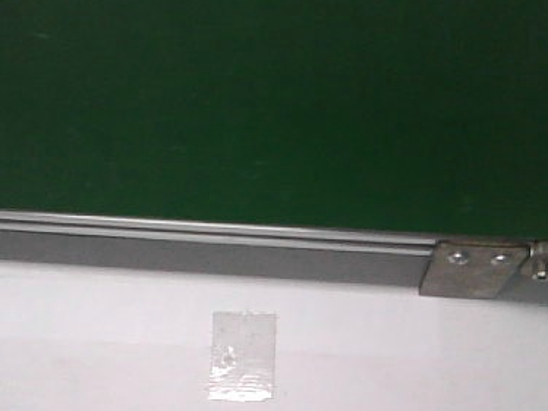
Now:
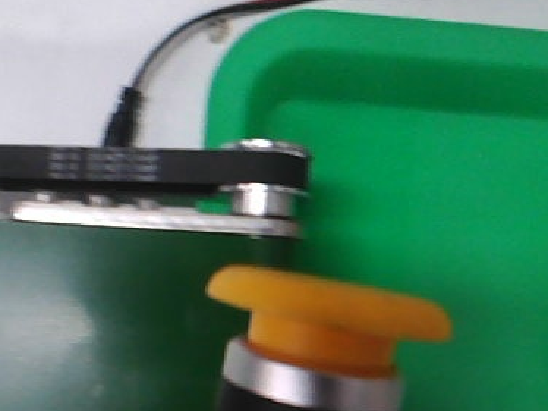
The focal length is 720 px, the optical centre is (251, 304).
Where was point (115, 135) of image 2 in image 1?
out of view
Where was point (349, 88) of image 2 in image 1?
out of view
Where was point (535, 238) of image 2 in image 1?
out of view
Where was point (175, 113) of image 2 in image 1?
out of view
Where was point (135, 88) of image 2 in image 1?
out of view
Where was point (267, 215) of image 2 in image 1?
out of view
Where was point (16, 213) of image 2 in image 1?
out of view
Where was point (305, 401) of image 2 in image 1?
out of view
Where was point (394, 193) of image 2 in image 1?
out of view
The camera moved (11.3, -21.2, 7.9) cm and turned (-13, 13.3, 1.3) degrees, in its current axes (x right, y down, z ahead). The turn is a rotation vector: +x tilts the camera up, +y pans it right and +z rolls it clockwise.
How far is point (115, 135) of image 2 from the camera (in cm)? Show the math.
Same point in image 1: out of view, so can't triangulate
Estimated depth ≈ 26.1 cm
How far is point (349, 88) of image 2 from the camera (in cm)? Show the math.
Same point in image 1: out of view, so can't triangulate
Estimated depth ≈ 26.8 cm
